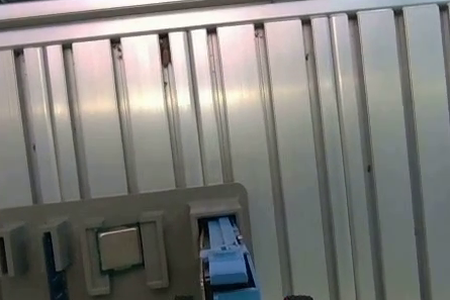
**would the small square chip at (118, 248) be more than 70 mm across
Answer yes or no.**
No.

